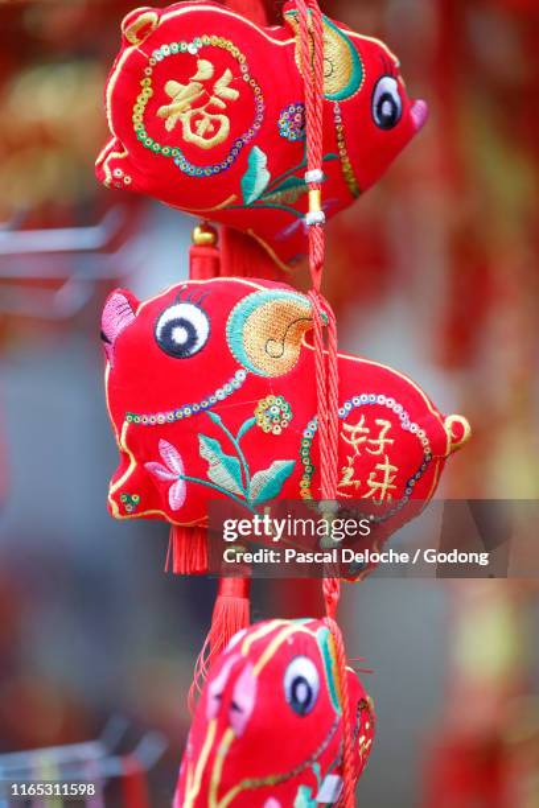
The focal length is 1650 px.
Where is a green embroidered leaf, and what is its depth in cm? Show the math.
Pixel: (221, 465)
Edges: (200, 435), (242, 495)
Apparent span = √((242 - 200)² + (495 - 435)²) = 73 px
Real span ≈ 2.1 cm
Depth = focal length · real span / apparent span = 1650 · 2.1 / 73 = 47.5 cm
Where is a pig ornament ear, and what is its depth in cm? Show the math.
Pixel: (333, 58)
Edges: (291, 3), (357, 91)
Apparent span = √((357 - 291)² + (91 - 3)²) = 110 px
Real span ≈ 3.2 cm
Depth = focal length · real span / apparent span = 1650 · 3.2 / 110 = 48.0 cm
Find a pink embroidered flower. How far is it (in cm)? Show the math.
Pixel: (171, 473)
Edges: (161, 438), (179, 510)
Apparent span = √((179 - 161)² + (510 - 438)²) = 74 px
Real span ≈ 2.1 cm
Depth = focal length · real span / apparent span = 1650 · 2.1 / 74 = 46.8 cm
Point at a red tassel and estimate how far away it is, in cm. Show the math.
Pixel: (222, 627)
Edges: (189, 708), (243, 578)
Apparent span = √((243 - 189)² + (708 - 578)²) = 141 px
Real span ≈ 4.1 cm
Depth = focal length · real span / apparent span = 1650 · 4.1 / 141 = 48.0 cm
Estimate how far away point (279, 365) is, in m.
0.462
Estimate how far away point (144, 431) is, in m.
0.463
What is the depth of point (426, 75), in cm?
63.8
